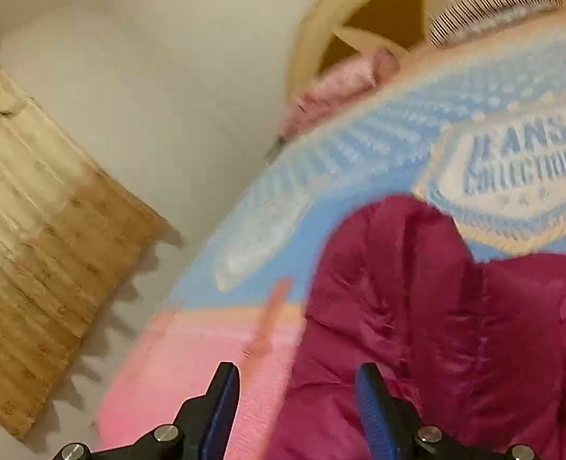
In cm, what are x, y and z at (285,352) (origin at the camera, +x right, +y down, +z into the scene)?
(0.3, 15.5, 39.3)

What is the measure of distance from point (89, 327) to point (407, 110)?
5.447 feet

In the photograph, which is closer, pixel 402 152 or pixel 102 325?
pixel 402 152

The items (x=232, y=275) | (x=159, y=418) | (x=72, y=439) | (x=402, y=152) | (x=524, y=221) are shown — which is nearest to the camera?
(x=524, y=221)

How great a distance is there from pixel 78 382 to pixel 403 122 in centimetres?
182.1

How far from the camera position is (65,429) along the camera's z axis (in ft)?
3.904

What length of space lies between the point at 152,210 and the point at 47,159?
730mm

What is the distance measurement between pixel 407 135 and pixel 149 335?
2.822 ft

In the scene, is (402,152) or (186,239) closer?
(402,152)

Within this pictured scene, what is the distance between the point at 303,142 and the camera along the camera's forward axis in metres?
1.288

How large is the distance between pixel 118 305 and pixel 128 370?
3.078 feet

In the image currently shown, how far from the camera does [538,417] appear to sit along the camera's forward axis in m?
0.114

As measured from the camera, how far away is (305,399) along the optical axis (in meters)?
0.213

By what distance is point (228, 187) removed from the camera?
2246 millimetres

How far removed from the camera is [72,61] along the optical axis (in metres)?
1.677

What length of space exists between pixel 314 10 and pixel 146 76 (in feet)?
4.111

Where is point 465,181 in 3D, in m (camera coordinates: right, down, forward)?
(0.250, -0.077, 0.400)

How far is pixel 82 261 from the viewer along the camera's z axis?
1.479 m

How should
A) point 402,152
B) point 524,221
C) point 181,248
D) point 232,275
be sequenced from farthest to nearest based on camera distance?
point 181,248 > point 232,275 > point 402,152 > point 524,221

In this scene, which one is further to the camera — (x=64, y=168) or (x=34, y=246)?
(x=64, y=168)

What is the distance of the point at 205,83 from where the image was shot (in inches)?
85.85

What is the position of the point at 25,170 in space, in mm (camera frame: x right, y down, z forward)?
(-1415, -406, 1366)

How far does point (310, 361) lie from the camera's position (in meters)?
0.243
